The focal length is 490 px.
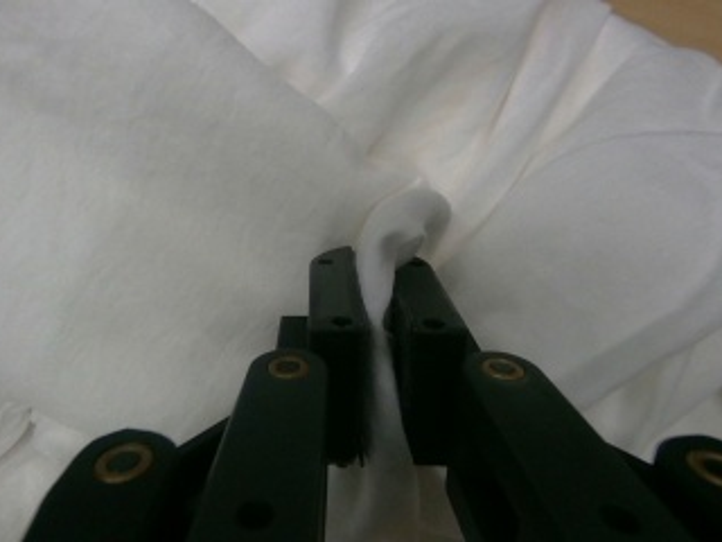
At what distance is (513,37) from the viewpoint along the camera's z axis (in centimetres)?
15.4

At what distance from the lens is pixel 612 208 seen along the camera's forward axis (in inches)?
5.27

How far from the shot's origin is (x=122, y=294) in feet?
0.411

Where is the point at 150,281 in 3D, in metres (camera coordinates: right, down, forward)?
(-0.057, 0.003, 0.127)

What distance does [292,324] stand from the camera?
0.305 ft

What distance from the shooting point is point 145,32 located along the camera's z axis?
5.19 inches

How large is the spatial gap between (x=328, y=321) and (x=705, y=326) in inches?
3.49

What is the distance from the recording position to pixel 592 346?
0.405 ft

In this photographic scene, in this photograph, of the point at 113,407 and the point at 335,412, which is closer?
the point at 335,412

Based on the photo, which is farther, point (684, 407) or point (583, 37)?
point (583, 37)

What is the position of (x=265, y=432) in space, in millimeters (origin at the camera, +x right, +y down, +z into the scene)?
(-12, 19, 58)

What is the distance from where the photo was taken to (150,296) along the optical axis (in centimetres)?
12.6

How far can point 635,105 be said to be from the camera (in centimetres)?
14.8

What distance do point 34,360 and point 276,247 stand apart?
70 millimetres

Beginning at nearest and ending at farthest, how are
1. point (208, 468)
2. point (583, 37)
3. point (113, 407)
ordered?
point (208, 468), point (113, 407), point (583, 37)

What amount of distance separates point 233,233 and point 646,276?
0.104 metres

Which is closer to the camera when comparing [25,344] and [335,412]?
[335,412]

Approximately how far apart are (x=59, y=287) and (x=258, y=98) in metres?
0.075

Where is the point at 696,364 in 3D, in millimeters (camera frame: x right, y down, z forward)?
(78, 22, 122)

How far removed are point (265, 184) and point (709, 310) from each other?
0.359ft

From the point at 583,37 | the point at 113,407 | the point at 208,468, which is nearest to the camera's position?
the point at 208,468

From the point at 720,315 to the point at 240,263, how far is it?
0.371 ft

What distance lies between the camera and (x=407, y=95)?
0.492 ft
